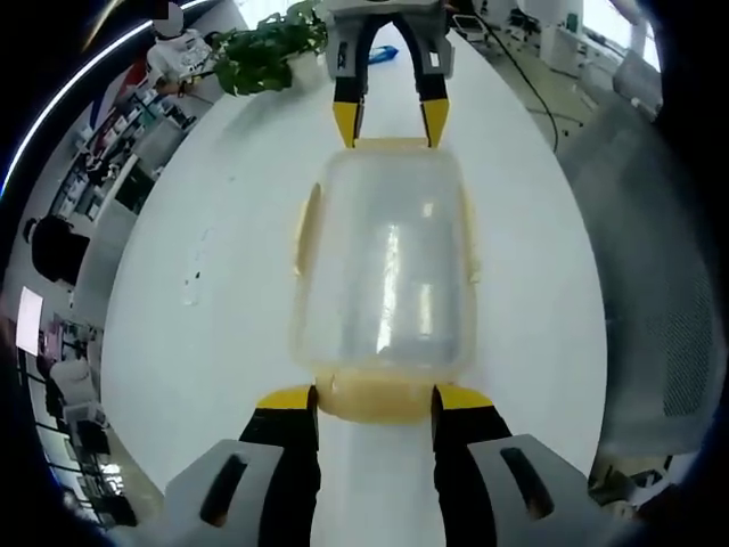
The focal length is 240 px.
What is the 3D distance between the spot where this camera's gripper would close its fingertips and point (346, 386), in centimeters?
1.7

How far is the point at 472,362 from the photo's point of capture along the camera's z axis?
20.9cm

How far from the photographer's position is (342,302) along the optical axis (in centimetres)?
21.2

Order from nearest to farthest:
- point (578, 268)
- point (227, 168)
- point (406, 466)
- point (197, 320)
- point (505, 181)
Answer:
point (406, 466)
point (578, 268)
point (505, 181)
point (197, 320)
point (227, 168)

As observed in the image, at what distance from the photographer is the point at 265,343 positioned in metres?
0.264

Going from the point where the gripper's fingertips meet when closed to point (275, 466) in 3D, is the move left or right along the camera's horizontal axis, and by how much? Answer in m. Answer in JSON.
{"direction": "left", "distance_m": 0.024}

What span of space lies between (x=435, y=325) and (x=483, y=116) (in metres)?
0.382

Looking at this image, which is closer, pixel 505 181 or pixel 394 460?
pixel 394 460

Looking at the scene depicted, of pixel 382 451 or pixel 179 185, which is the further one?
pixel 179 185

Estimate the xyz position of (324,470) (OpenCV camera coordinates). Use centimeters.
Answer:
(-5.1, 21.2, 19.4)

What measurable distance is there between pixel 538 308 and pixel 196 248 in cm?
53.3

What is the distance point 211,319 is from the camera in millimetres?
296

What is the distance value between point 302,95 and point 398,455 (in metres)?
0.767

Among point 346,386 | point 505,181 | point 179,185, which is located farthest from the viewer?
point 179,185

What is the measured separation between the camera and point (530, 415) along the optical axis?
6.79 inches

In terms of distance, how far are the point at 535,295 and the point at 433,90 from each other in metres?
0.224

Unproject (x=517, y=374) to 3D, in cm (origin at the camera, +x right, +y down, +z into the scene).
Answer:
(14.5, 10.0, 19.3)

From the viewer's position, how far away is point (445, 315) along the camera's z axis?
7.76 inches

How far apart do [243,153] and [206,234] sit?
0.716 ft

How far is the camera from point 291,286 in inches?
11.21

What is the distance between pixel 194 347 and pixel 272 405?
314mm

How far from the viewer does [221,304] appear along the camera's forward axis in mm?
301

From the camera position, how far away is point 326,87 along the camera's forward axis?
0.493 meters

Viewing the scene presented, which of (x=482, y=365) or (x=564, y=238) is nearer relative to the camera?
(x=482, y=365)

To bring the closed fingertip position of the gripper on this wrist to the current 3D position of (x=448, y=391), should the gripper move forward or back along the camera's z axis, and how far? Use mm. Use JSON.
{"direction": "back", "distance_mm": 27}

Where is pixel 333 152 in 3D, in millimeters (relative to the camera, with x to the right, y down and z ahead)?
(-64, -202, 364)

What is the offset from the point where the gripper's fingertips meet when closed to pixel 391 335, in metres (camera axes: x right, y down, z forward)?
(0.019, 0.001, 0.072)
